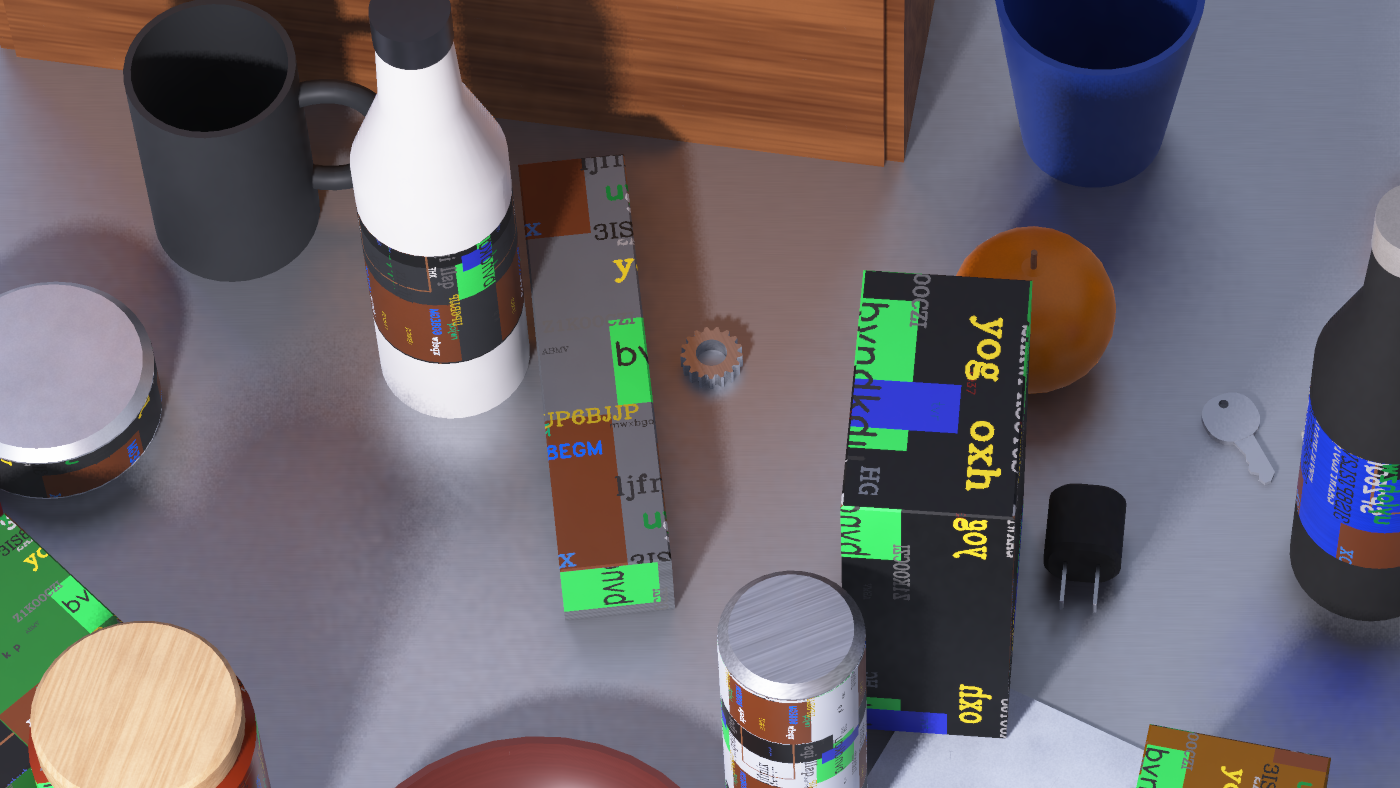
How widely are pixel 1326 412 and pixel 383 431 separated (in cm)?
39.0

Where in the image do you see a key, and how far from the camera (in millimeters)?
(1238, 430), 2028 millimeters

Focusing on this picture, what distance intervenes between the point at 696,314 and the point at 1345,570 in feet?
0.948

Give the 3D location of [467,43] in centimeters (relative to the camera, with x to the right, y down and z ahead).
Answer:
(-9.4, -14.2, 208.3)

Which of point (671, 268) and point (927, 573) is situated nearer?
point (927, 573)

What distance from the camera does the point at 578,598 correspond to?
1980 millimetres

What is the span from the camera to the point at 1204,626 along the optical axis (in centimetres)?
198.4

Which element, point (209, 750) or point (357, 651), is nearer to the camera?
point (209, 750)

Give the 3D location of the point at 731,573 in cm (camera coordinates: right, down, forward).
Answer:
(1.2, 7.0, 200.4)

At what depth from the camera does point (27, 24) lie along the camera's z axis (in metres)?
2.128

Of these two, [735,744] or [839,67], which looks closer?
[735,744]

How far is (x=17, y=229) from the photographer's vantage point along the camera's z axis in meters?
2.102

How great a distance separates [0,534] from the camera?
1.949 meters

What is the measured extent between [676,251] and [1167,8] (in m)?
0.221

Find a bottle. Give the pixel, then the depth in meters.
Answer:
[437,222], 1.930 meters

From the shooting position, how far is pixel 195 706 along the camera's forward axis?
182.1 centimetres

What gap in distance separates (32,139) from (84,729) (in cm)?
38.5

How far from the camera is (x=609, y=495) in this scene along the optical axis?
6.494 feet

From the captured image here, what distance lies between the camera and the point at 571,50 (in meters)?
2.075
